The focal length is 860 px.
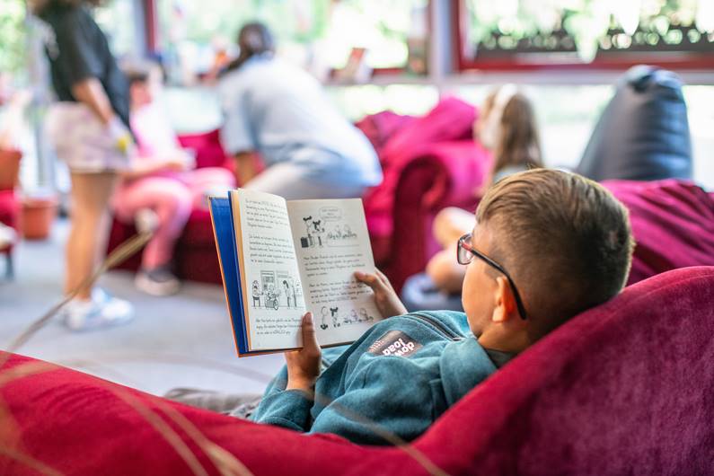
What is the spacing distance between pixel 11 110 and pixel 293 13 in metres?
2.14

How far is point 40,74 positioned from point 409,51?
3216 millimetres

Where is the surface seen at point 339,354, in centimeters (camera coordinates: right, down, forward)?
(-3, 21, 157)

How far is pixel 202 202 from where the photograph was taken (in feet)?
15.2

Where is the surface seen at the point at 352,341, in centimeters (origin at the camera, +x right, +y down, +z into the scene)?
(-1, 17, 142)

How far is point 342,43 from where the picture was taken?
530cm

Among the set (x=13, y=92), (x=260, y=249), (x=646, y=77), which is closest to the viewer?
(x=260, y=249)

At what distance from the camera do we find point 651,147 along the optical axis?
2.83 meters

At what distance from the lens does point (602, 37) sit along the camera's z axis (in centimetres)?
414

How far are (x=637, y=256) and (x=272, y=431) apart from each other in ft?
4.13

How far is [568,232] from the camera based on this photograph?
3.38 ft

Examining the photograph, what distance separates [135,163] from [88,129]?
2.76ft

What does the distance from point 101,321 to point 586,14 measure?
2.70m

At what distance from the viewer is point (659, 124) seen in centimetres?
286

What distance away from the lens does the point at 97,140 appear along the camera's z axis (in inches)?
149

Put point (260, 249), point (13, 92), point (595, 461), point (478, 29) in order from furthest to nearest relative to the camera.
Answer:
point (13, 92) → point (478, 29) → point (260, 249) → point (595, 461)

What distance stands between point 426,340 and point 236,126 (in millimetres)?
2506

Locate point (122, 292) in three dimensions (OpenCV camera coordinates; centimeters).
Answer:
(-123, 29, 455)

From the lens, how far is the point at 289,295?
133 cm

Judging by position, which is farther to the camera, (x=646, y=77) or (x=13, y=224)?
(x=13, y=224)

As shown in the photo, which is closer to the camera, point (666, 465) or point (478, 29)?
point (666, 465)

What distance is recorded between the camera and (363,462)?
0.91 metres

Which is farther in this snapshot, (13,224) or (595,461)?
(13,224)
